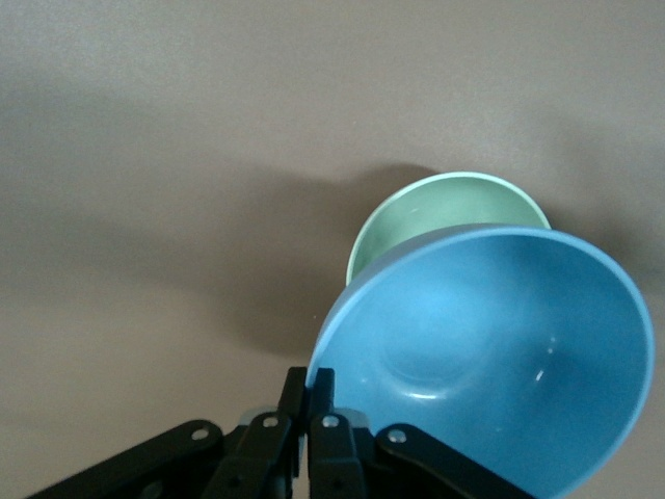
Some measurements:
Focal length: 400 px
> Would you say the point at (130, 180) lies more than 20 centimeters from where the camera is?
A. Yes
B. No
A
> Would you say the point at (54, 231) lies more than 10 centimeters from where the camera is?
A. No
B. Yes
B
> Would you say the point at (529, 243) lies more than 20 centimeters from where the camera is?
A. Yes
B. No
B
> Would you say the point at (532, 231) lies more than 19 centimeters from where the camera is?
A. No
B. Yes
A
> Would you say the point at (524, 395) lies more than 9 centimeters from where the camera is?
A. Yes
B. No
A
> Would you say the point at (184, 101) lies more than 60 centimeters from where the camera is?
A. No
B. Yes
A
